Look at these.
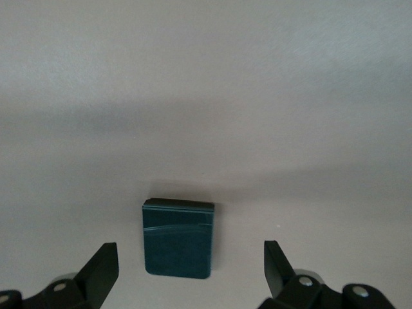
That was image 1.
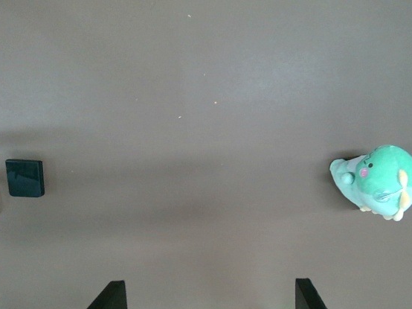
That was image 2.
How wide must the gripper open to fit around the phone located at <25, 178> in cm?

Around 7.6 cm

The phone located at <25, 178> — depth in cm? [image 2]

Around 63.6 cm

